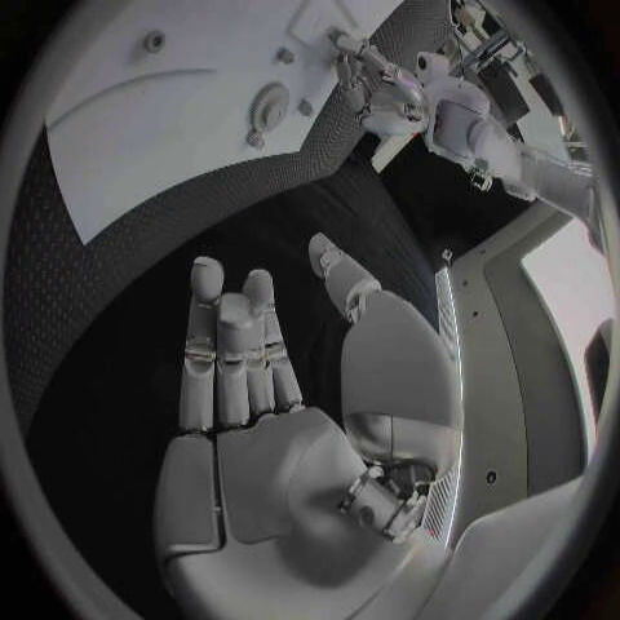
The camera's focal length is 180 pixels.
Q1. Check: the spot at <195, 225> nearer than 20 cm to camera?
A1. No

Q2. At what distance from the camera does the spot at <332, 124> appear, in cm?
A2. 34.1 cm.

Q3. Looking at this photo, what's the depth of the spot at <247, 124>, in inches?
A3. Roughly 6.9 in.

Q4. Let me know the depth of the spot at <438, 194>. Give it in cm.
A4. It's 221.5 cm away.

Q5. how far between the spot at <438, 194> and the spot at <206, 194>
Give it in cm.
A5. The distance is about 346.9 cm.

